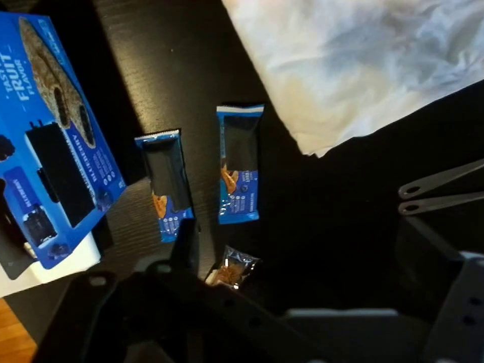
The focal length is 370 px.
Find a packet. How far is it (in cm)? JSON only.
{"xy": [238, 119], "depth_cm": 41.6}
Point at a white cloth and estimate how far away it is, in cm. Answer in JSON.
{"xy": [357, 59], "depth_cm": 37.4}
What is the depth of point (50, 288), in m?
0.507
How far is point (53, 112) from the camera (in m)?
0.336
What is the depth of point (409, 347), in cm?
8.4
